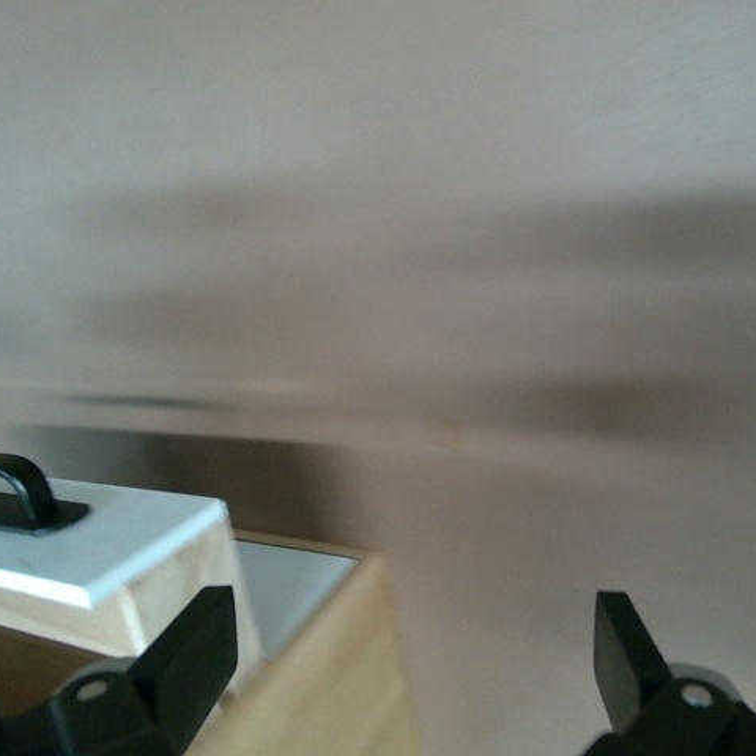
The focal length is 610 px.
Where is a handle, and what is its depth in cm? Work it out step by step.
Pixel: (32, 511)
Opposite edges: (13, 530), (23, 458)
Apparent size = √((23 − 13)² + (530 − 458)²) = 73 px
True size ≈ 3.5 cm
Distance from the camera = focal length × true size / apparent size = 610 × 3.5 / 73 = 29.2 cm
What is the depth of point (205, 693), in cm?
13.3
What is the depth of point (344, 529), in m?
0.443
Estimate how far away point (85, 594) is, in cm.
23.6
